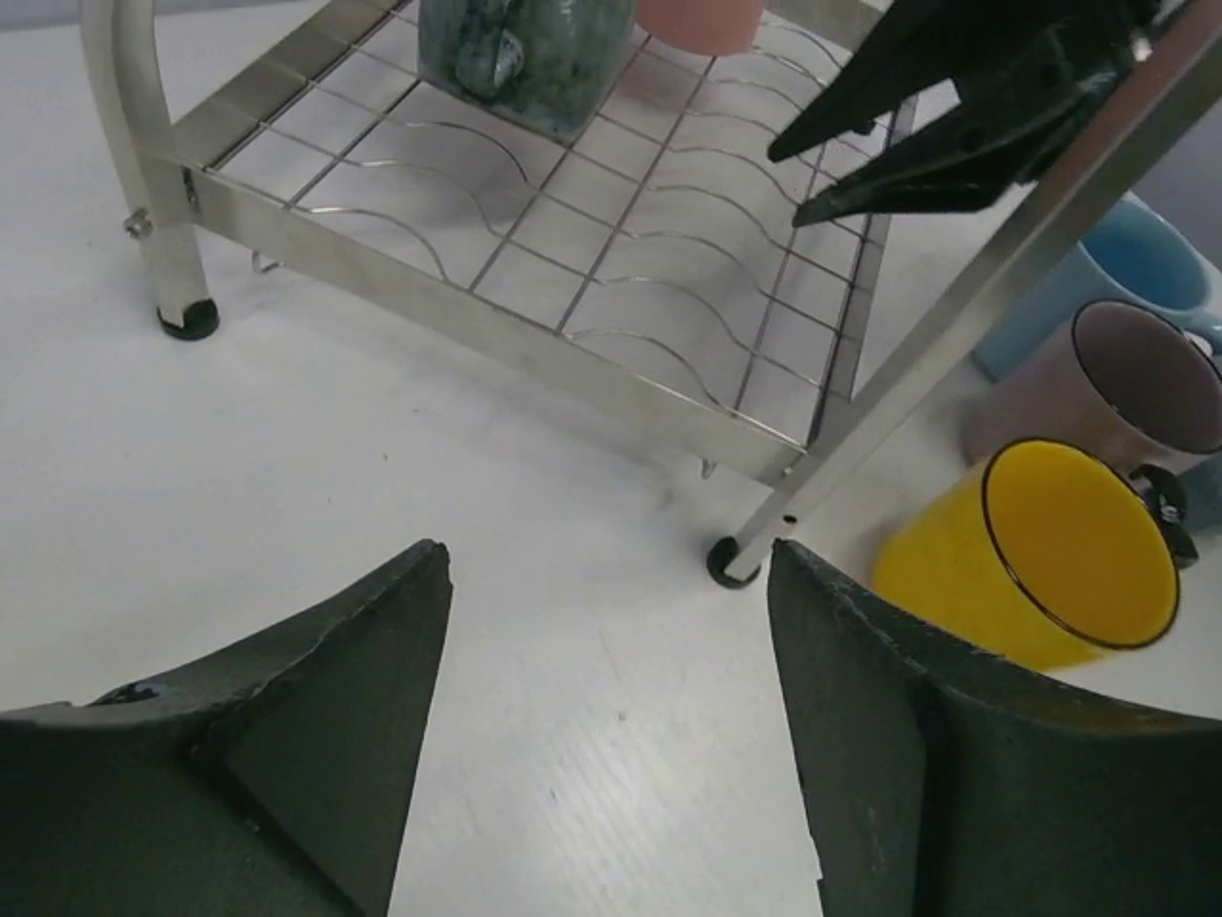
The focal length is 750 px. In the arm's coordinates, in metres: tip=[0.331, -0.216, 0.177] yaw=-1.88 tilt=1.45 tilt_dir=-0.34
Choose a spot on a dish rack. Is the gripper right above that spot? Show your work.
Dish rack: at (631, 266)
Going straight down, the gripper lands at: (502, 735)
Gap right in the picture ≈ 0.047 m
Gap up in the picture ≈ 0.253 m
Picture right, in the arm's axes = (cos(yaw), sin(yaw)) = (cos(-1.88), sin(-1.88)) = (-0.304, -0.953)
Picture up, in the arm's axes = (-sin(yaw), cos(yaw)) = (0.953, -0.304)
Move = gap right × picture right + gap up × picture up = 0.047 × (-0.304, -0.953) + 0.253 × (0.953, -0.304) = (0.227, -0.122) m
Target = tip + move = (0.331, -0.216) + (0.227, -0.122) = (0.558, -0.338) m
Distance to move = √(0.227² + (-0.122)²) = 0.258 m
Lined up (within 0.02 m)? 0.258 ≥ 0.02, so no
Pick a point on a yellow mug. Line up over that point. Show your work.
Yellow mug: at (1041, 562)
Going straight down, the gripper lands at: (502, 735)
Gap right in the picture ≈ 0.233 m
Gap up in the picture ≈ 0.084 m
Picture right, in the arm's axes = (cos(yaw), sin(yaw)) = (cos(-1.88), sin(-1.88)) = (-0.304, -0.953)
Picture up, in the arm's axes = (-sin(yaw), cos(yaw)) = (0.953, -0.304)
Move = gap right × picture right + gap up × picture up = 0.233 × (-0.304, -0.953) + 0.084 × (0.953, -0.304) = (0.009, -0.248) m
Target = tip + move = (0.331, -0.216) + (0.009, -0.248) = (0.340, -0.464) m
Distance to move = √(0.009² + (-0.248)²) = 0.248 m
Lined up before moving (within 0.02 m)? 0.248 ≥ 0.02, so no
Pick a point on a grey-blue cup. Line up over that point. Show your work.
Grey-blue cup: at (1131, 258)
Going straight down, the gripper lands at: (502, 735)
Gap right in the picture ≈ 0.331 m
Gap up in the picture ≈ 0.274 m
Picture right, in the arm's axes = (cos(yaw), sin(yaw)) = (cos(-1.88), sin(-1.88)) = (-0.304, -0.953)
Picture up, in the arm's axes = (-sin(yaw), cos(yaw)) = (0.953, -0.304)
Move = gap right × picture right + gap up × picture up = 0.331 × (-0.304, -0.953) + 0.274 × (0.953, -0.304) = (0.160, -0.399) m
Target = tip + move = (0.331, -0.216) + (0.160, -0.399) = (0.491, -0.615) m
Distance to move = √(0.160² + (-0.399)²) = 0.430 m
Lined up before moving (within 0.02 m)? 0.430 ≥ 0.02, so no
